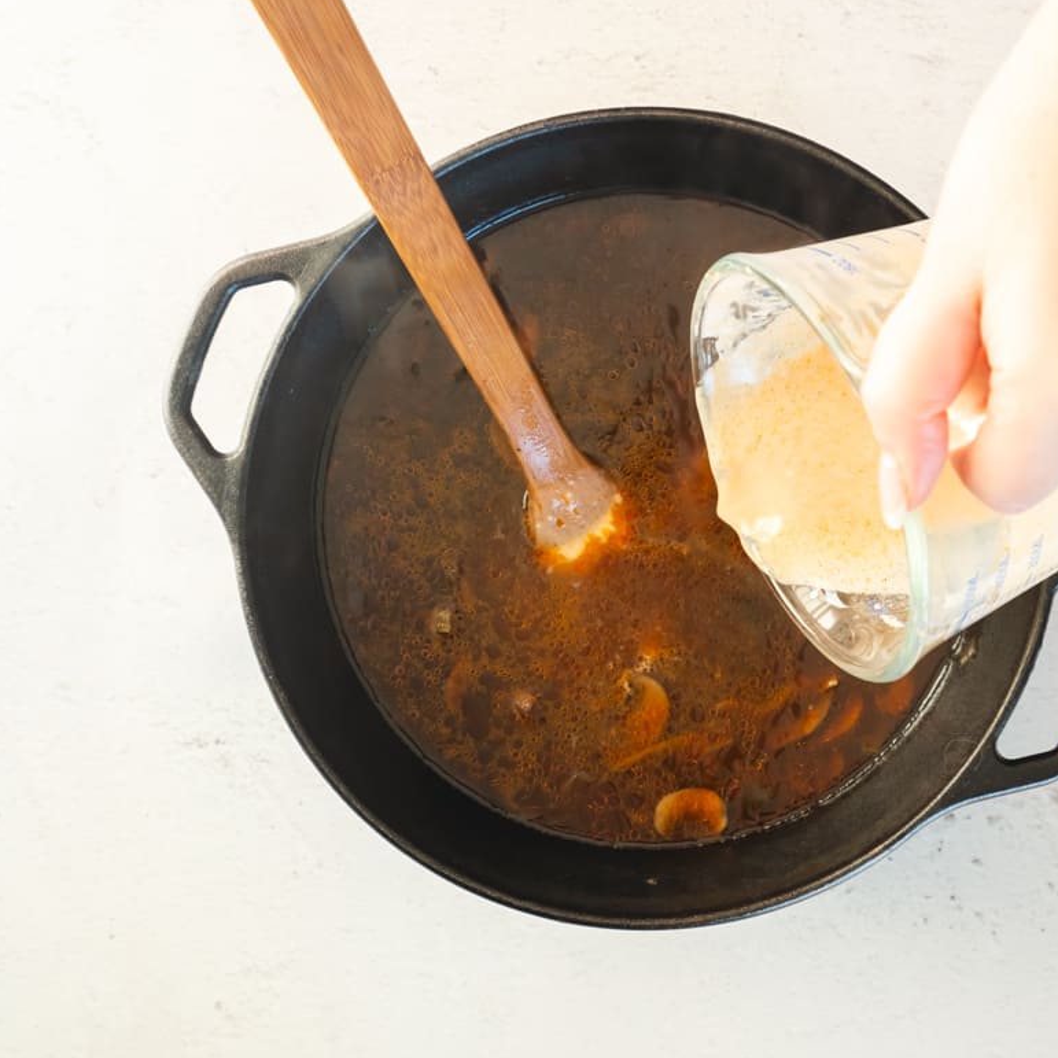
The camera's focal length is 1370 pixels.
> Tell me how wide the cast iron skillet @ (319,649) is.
27.0 cm.
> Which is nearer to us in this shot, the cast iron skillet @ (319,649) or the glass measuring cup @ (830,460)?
The glass measuring cup.
